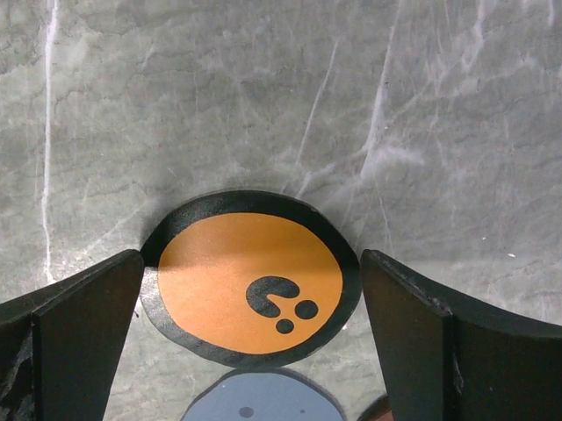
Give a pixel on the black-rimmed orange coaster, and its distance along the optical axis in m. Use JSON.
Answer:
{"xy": [250, 281], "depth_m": 0.157}

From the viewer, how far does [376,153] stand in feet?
0.468

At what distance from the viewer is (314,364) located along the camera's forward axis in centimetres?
17.5

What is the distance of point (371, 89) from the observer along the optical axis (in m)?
0.135

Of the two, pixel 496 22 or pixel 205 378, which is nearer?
pixel 496 22

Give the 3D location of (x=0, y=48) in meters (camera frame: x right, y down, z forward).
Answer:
(-0.097, -0.056, 0.126)

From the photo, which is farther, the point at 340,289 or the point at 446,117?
the point at 340,289

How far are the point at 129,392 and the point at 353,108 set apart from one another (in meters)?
0.163

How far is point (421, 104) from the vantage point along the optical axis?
137 mm

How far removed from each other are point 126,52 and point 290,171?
71 millimetres

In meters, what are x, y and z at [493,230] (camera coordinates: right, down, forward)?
(0.084, 0.008, 0.154)

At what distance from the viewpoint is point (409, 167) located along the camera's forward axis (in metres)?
0.145

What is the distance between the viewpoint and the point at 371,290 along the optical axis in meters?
0.135

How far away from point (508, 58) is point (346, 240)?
86mm

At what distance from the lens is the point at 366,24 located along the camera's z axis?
12.8 centimetres

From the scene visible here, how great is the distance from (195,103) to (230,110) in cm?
1.3

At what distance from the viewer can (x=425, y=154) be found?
14.3 centimetres

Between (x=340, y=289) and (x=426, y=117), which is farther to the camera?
(x=340, y=289)
